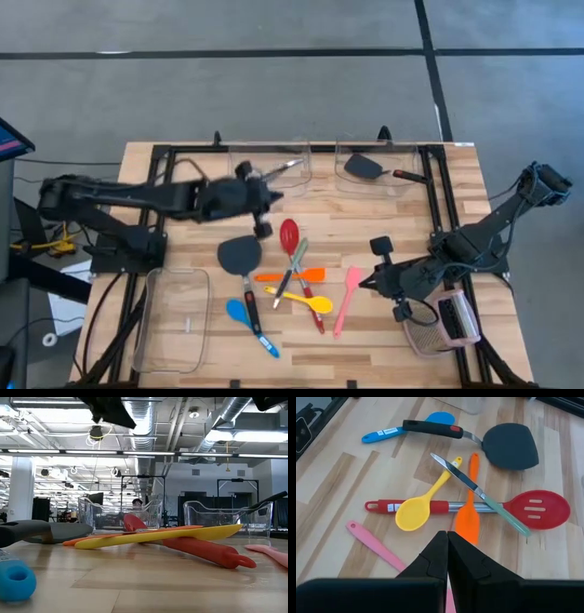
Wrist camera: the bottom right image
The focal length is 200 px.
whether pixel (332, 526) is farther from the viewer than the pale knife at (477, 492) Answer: no
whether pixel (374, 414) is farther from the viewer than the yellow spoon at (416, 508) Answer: yes
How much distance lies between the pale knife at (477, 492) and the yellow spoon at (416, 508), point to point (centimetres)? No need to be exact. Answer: around 12 centimetres
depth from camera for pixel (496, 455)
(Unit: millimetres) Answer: around 416 millimetres
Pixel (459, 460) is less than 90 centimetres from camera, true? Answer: yes
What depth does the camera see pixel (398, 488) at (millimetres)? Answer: around 332 millimetres
